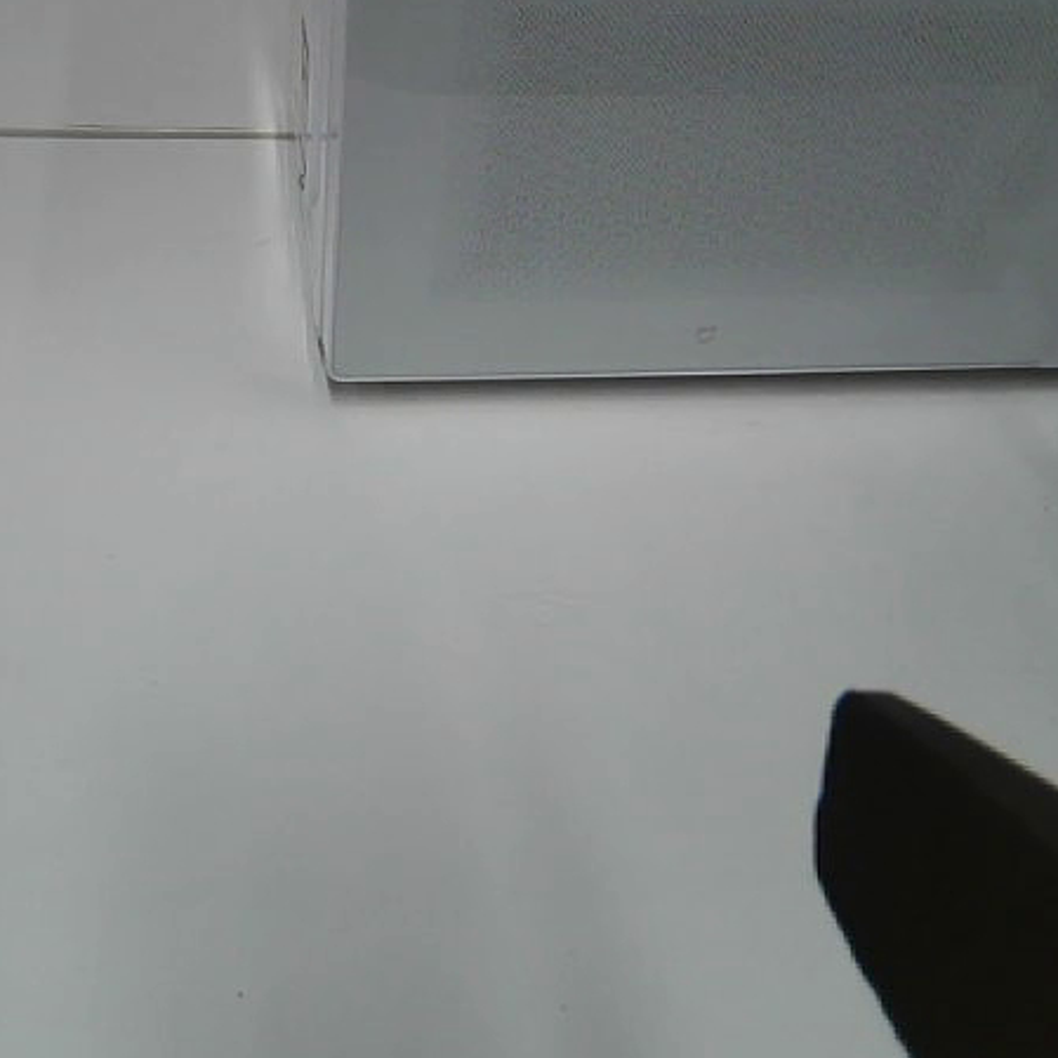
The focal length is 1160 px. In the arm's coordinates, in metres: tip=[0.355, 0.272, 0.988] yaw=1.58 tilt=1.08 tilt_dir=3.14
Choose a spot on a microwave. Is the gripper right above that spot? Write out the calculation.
Microwave: at (561, 168)
Going straight down, the gripper lands: below the picture
Offset right in the picture ≈ 0.087 m
Offset up in the picture ≈ 0.335 m
Picture right, in the arm's axes = (cos(yaw), sin(yaw)) = (cos(1.58), sin(1.58)) = (-0.009, 1.000)
Picture up, in the arm's axes = (-sin(yaw), cos(yaw)) = (-1.000, -0.009)
Move = offset right × picture right + offset up × picture up = 0.087 × (-0.009, 1.000) + 0.335 × (-1.000, -0.009) = (-0.336, 0.084) m
Target = tip + move = (0.355, 0.272) + (-0.336, 0.084) = (0.019, 0.356) m
Distance to move = √((-0.336)² + 0.084²) = 0.346 m
Lined up (within 0.02 m)? 0.346 ≥ 0.02, so no
